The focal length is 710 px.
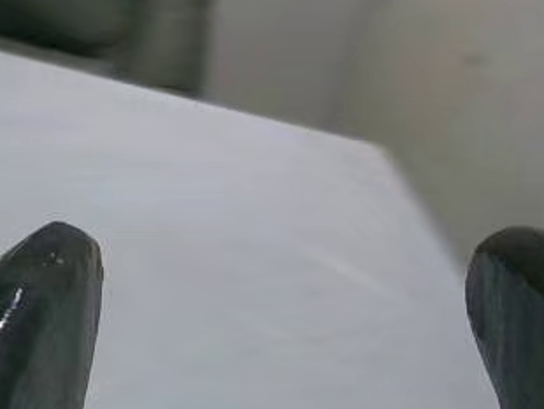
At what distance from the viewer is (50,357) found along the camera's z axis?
71mm

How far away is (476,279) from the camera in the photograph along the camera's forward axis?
0.340 ft

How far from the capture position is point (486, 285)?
9.9 cm

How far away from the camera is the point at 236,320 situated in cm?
35.5

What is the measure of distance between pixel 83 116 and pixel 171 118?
0.102 metres

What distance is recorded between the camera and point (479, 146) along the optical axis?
0.873 metres

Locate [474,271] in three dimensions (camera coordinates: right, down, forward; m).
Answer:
(0.029, 0.010, 0.105)

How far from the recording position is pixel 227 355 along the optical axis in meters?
0.320

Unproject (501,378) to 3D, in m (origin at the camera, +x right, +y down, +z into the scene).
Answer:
(0.030, 0.023, 0.095)

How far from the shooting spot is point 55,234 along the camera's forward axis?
0.092 m

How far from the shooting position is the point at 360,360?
1.137ft

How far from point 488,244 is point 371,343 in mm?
274

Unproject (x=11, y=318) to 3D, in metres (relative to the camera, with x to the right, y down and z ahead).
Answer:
(-0.025, 0.011, 0.068)

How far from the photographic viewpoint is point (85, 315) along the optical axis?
3.44 inches
